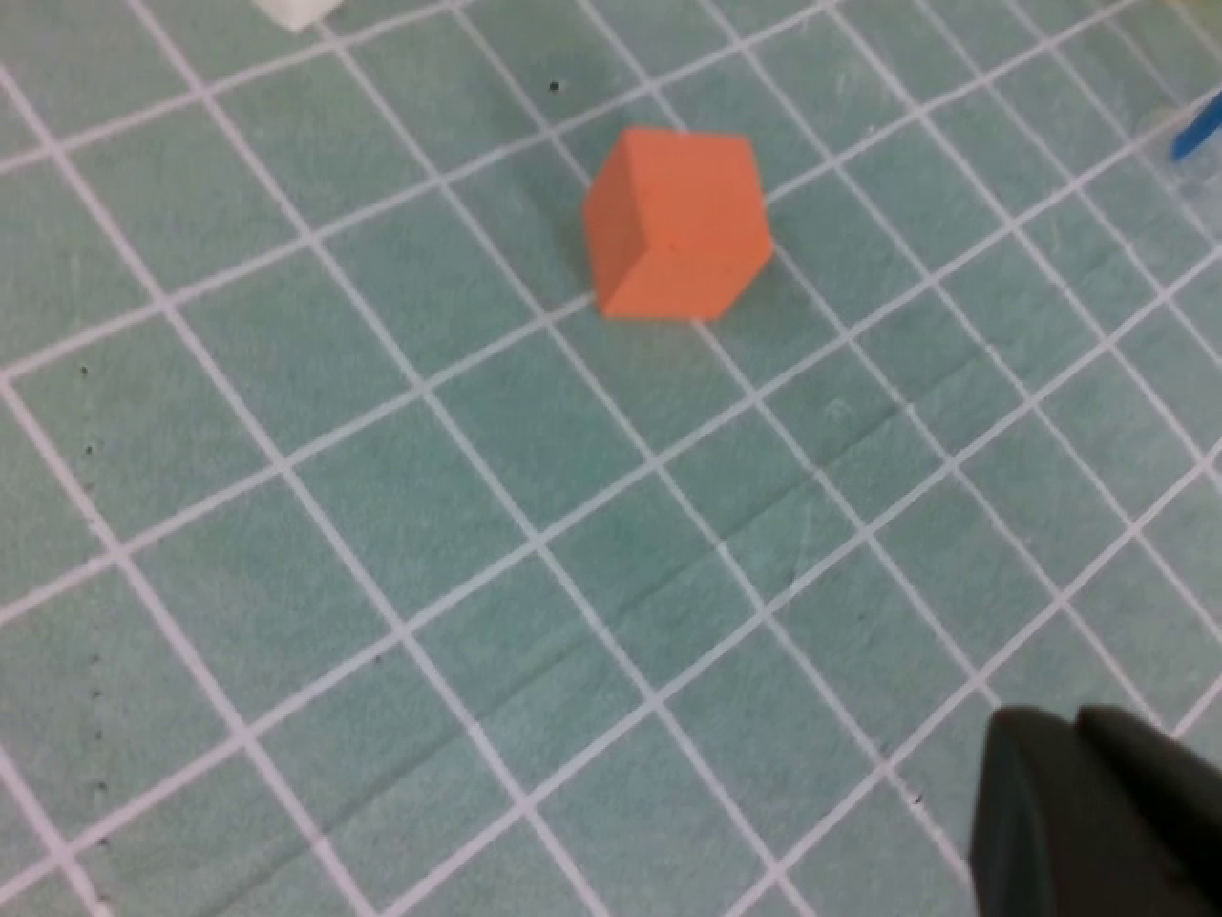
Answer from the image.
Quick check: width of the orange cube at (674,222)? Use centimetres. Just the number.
5.2
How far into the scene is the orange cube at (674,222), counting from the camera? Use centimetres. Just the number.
29.0
